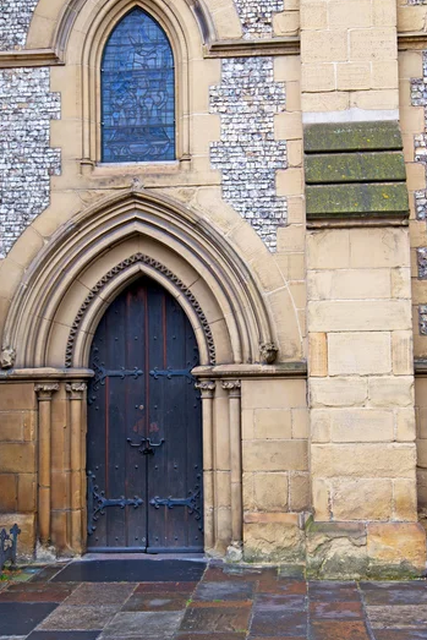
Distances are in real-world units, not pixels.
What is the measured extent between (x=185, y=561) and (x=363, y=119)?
4083mm

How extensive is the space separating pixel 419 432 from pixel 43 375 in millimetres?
3308

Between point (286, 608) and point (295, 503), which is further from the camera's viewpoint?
point (295, 503)

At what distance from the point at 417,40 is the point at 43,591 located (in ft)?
18.4

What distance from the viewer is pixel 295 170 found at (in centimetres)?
789

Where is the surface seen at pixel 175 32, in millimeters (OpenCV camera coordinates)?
(-348, -2637, 8180)

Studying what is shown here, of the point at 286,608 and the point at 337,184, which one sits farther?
the point at 337,184

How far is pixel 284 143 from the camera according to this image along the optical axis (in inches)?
313

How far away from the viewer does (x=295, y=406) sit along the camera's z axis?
7.73m

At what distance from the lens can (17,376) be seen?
7.93 meters

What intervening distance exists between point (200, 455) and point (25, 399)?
1644 millimetres

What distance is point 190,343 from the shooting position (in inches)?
323

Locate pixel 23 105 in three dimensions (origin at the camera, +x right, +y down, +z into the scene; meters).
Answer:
(-1.73, -1.96, 8.17)

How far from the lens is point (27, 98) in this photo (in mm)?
8177

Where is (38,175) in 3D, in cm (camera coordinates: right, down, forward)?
(-159, -131, 812)

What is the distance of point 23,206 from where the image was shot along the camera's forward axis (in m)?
8.10

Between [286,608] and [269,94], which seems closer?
[286,608]

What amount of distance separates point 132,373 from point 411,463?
2.67 metres

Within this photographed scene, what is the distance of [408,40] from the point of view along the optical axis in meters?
7.91

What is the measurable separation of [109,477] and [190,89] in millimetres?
3597

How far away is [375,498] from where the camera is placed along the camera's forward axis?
6983 millimetres
